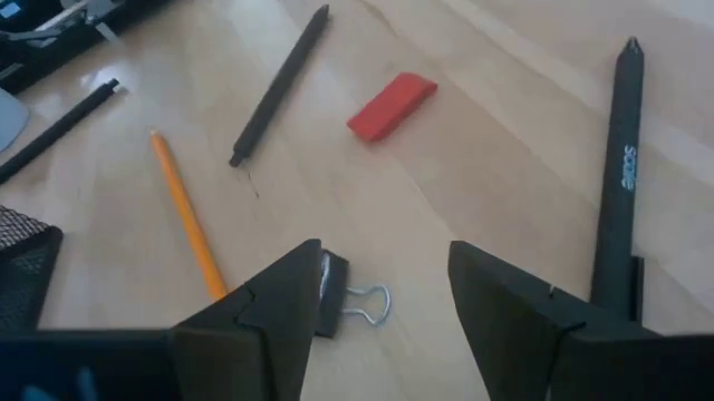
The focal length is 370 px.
From the fingertips, how far forward (along the gripper axis) is the orange pencil at (187,217)? A rough figure will do.
Answer:
91 mm
What's the remaining forward stroke to the red eraser at (391,107)? A rough figure will do.
Answer:
99 mm
Am I, at my fingertips, closer than 20 mm to the binder clip at (355,301)?
Answer:
no
Lateral offset direction of the orange pencil at (187,217) relative to the TCP: left or right?
Answer:
left
